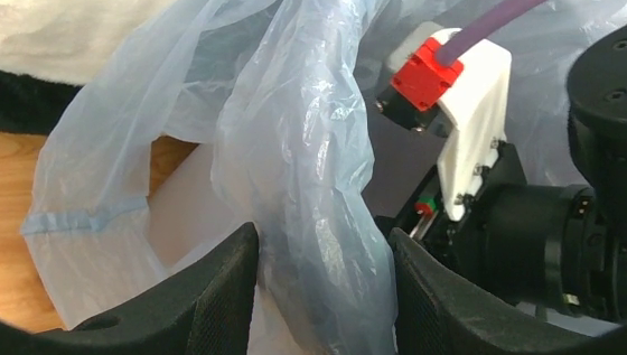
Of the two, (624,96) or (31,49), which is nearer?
(624,96)

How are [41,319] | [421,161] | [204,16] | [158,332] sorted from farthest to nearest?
[41,319], [421,161], [204,16], [158,332]

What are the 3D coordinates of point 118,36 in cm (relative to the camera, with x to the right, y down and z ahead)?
(-9.7, -7.0, 24.0)

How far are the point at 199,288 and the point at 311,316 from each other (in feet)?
0.129

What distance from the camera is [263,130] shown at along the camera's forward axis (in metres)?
0.133

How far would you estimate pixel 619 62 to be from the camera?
0.143m

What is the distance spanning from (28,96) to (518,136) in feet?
0.882

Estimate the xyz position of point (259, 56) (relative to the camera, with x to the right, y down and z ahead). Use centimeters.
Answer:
(-1.6, -3.6, 14.4)

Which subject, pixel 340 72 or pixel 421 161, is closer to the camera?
pixel 340 72

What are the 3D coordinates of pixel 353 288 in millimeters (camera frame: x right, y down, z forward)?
(10, 27, 119)

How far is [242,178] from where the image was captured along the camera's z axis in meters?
0.143

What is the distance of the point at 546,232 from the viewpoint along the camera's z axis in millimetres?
201

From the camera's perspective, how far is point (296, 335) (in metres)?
0.134

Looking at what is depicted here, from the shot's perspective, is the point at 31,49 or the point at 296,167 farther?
the point at 31,49

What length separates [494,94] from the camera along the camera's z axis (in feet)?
0.644

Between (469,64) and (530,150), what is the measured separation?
0.399ft

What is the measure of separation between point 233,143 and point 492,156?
0.132 metres

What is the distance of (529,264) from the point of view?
8.06 inches

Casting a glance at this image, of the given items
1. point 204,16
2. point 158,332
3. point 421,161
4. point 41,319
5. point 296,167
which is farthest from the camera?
point 41,319

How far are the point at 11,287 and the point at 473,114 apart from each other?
29.3 centimetres

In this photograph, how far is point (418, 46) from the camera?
18.0 centimetres

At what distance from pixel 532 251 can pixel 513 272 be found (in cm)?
1.4

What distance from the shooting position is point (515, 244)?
209mm
